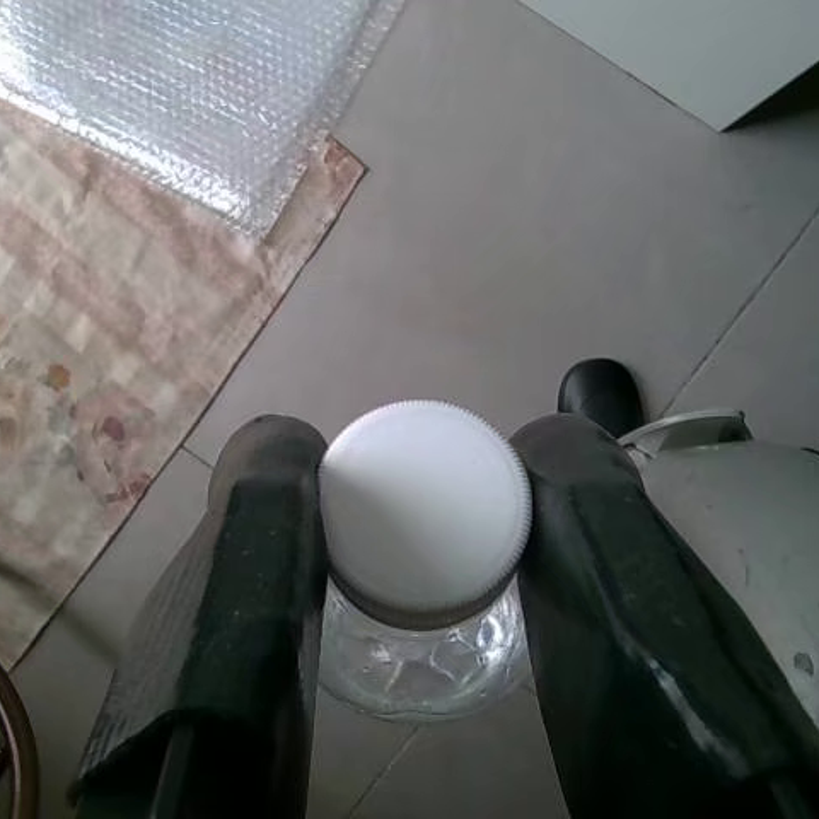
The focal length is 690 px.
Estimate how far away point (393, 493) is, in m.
0.081
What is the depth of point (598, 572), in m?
0.065
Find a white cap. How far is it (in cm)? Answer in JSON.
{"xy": [425, 490], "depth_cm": 8.1}
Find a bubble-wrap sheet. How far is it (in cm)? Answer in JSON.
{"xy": [217, 94], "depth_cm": 59.9}
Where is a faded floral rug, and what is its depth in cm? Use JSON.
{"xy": [34, 316], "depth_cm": 66.7}
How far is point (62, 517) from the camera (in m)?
0.689
